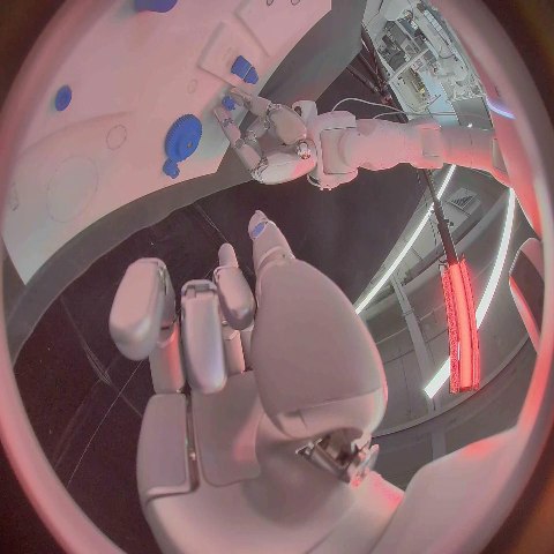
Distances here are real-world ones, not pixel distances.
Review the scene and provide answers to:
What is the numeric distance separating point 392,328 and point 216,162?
300.7cm

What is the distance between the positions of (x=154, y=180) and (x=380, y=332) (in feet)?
10.262

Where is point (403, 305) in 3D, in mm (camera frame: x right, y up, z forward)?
(2017, -359, 1856)

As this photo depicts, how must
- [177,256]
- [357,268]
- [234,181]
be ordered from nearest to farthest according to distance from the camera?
[234,181] → [177,256] → [357,268]

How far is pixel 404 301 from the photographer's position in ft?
6.028

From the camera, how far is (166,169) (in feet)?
0.590

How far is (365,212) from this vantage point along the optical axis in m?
0.842

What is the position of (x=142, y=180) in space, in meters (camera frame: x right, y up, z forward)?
(-0.183, 0.108, 0.159)

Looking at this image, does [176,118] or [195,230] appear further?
[195,230]

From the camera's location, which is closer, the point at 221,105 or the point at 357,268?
the point at 221,105

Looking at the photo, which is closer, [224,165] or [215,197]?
[224,165]

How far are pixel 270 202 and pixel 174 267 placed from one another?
597 mm

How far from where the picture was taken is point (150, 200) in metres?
0.202

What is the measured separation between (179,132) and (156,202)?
0.119m

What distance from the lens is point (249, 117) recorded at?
276 millimetres

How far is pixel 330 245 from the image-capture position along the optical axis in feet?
3.196

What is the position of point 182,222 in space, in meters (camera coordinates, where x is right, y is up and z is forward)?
(-0.489, 0.239, 0.759)

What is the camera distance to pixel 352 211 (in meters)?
0.850

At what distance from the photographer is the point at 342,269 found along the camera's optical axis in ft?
3.489

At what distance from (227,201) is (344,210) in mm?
711

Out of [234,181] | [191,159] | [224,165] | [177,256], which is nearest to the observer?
[191,159]

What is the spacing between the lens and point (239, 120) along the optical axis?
0.257 meters

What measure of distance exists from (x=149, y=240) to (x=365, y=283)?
1.426 meters
